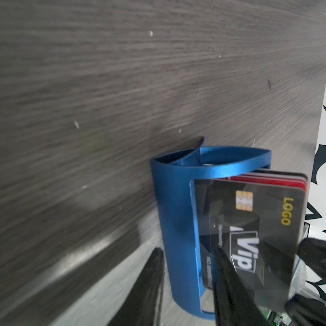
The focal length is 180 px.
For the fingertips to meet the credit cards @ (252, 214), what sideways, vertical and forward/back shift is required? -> right: 3.4 cm, up: 2.5 cm, forward: 0.6 cm
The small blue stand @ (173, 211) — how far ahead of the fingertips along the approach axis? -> 0.9 cm
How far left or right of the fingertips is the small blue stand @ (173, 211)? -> left: 0.4 cm
